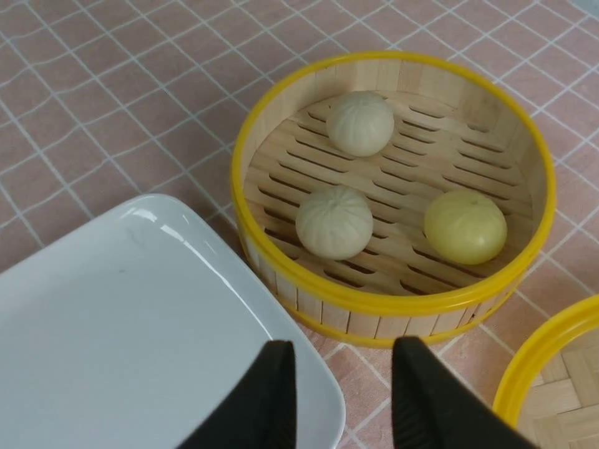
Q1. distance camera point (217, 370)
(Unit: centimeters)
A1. 37.6 centimeters.

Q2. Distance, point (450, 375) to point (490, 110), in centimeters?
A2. 38.5 centimeters.

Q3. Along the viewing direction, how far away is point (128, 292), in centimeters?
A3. 41.0 centimeters.

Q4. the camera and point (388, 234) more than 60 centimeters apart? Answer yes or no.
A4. No.

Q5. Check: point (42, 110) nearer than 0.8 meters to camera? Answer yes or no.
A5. Yes.

